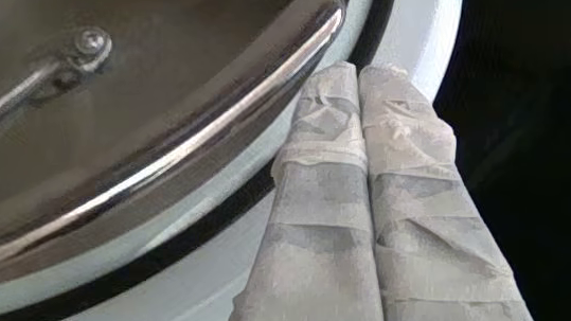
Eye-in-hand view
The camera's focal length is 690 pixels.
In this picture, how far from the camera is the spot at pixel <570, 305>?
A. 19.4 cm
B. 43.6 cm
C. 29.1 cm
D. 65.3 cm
C.
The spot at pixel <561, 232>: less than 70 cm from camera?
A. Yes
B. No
A.
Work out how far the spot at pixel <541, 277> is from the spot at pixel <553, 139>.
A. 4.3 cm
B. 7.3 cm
B.
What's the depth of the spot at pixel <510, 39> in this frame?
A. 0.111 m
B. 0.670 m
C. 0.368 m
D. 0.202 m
C.
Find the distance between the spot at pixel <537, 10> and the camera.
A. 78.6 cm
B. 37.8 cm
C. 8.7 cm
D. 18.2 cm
B.
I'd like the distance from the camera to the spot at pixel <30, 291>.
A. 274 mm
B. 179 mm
B.
